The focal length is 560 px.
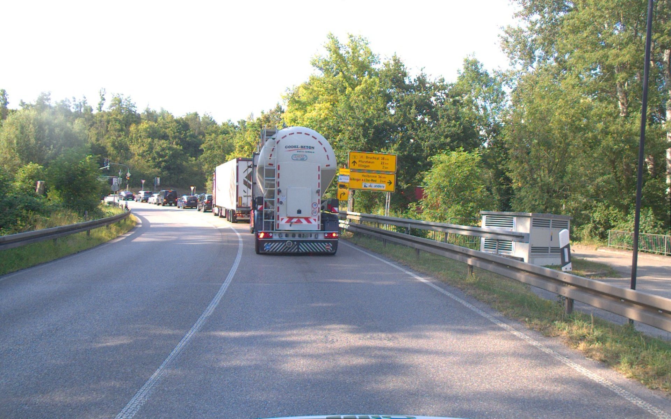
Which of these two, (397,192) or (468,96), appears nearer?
(397,192)

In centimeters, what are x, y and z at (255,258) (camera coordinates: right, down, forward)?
(-244, 142, 1612)

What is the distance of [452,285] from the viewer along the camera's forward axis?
1111 cm

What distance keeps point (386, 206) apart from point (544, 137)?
1686cm

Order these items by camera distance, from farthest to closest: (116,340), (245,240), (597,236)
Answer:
(597,236)
(245,240)
(116,340)

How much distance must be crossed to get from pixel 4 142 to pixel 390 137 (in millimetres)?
39644

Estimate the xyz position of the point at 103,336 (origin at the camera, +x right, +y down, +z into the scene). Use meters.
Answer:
(-2.77, 1.46, 6.59)

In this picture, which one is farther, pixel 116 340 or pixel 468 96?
pixel 468 96

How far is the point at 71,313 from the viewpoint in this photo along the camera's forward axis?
789cm

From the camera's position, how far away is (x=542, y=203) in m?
22.5

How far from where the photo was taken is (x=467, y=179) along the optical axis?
28.6 metres

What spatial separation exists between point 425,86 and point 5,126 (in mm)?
42632

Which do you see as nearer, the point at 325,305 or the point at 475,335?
the point at 475,335

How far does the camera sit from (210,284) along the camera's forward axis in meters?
10.7

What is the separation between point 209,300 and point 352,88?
36.6 meters

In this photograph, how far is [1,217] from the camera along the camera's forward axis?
26.9 m

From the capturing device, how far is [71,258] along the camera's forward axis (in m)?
15.8

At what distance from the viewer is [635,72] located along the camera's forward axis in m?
31.3

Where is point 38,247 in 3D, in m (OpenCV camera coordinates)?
(-8.20, 1.08, 15.32)

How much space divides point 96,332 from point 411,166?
32.4m

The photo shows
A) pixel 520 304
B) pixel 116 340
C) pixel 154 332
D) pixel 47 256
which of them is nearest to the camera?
pixel 116 340

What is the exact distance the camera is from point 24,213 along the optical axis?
1050 inches

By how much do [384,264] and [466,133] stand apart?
95.7 ft
